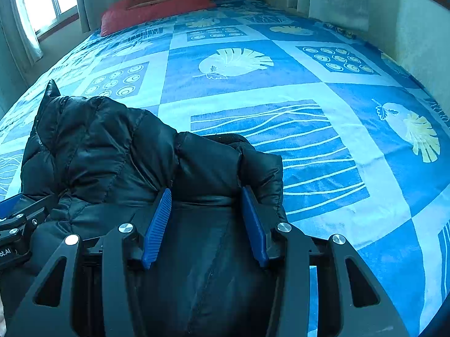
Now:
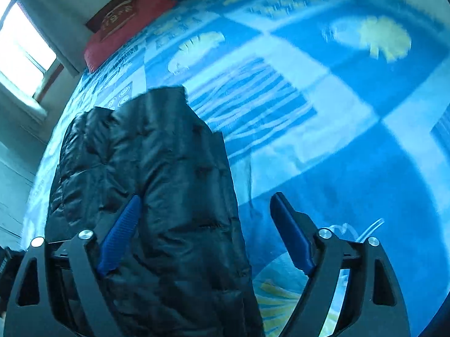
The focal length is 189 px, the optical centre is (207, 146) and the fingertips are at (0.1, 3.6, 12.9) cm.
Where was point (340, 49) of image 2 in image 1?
[390, 134]
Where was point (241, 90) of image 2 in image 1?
[295, 135]
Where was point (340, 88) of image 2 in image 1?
[390, 177]
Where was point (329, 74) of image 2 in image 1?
[382, 158]
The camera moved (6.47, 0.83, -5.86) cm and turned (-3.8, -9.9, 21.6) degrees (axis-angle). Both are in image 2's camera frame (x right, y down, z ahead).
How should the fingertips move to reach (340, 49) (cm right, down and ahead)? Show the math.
Match in image 1: (390, 134)
Lens distortion: too large to triangulate
Depth ≈ 16.3 cm
Right of the camera ≈ 16.0 cm
Down from the camera ≈ -11.8 cm
From the fingertips = (right, down, depth) − fingertips = (16.0, -11.8, 16.3) − (0.1, 3.6, 12.9) = (15.9, -15.4, 3.4) cm
Between the fingers? no
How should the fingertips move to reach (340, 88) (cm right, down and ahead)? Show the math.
Match in image 1: (390, 177)
Lens distortion: too large to triangulate
Depth ≈ 14.3 cm
Right of the camera ≈ 12.9 cm
Down from the camera ≈ -5.7 cm
From the fingertips = (right, down, depth) − fingertips = (12.9, -5.7, 14.3) − (0.1, 3.6, 12.9) = (12.8, -9.3, 1.4) cm
Between the fingers? no
